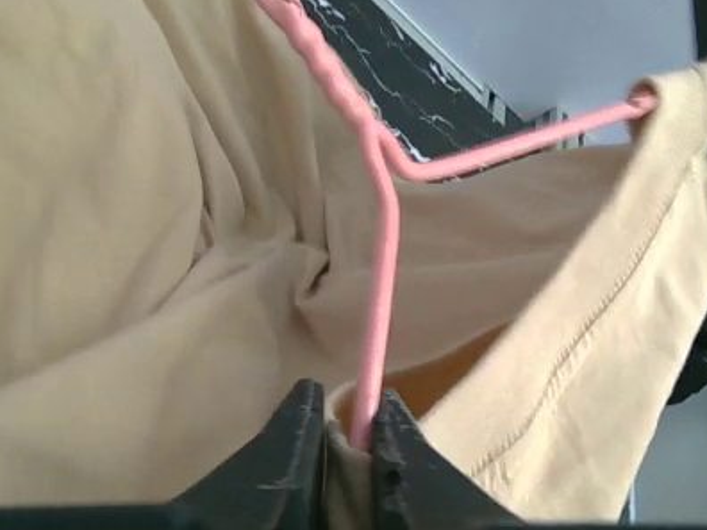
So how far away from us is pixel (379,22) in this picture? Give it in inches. The camera is 23.4 inches from pixel (379,22).
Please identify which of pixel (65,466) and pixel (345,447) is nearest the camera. Pixel (345,447) is in front.
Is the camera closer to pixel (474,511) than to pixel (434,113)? Yep
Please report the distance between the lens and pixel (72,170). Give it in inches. Around 12.2 inches.
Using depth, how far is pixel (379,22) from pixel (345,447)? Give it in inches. Close to 20.8 inches.
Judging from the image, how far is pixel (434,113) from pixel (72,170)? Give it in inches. ~14.2 inches
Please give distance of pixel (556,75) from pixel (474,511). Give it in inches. Around 28.7 inches, point to point.
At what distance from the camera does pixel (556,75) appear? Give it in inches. Somewhere near 29.3 inches.
